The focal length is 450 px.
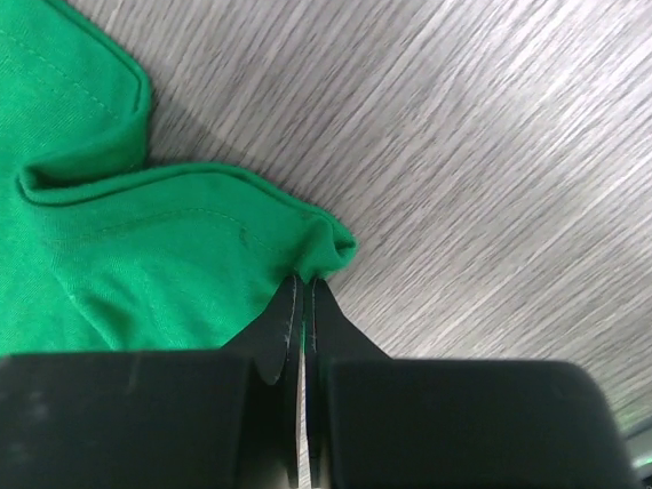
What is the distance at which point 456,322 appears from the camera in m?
0.154

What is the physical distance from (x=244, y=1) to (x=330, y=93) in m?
0.031

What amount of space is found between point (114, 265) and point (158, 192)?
0.110 ft

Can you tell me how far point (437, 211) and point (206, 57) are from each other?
0.079m

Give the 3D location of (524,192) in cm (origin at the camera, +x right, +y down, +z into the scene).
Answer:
(5.7, -1.5, 13.0)

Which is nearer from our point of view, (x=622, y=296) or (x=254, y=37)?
(x=254, y=37)

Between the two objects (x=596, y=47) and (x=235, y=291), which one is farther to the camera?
(x=235, y=291)

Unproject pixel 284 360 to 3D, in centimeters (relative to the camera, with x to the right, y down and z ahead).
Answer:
(-0.8, 2.1, 8.1)

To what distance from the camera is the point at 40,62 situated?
12.0 cm

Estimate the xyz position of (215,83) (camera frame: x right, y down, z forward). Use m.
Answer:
(-0.031, -0.045, 0.122)

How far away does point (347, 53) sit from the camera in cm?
11.6

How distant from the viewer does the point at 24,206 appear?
0.135 meters

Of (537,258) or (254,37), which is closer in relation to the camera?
(254,37)

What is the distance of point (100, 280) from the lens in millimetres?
152

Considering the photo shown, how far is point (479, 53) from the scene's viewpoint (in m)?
0.113

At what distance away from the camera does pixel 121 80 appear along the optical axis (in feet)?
0.399

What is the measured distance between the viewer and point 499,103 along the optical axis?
0.119 m

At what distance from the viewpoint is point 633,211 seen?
0.130 metres

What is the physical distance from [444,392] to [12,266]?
0.561ft

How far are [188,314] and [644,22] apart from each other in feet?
0.508

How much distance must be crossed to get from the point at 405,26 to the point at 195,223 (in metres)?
0.083
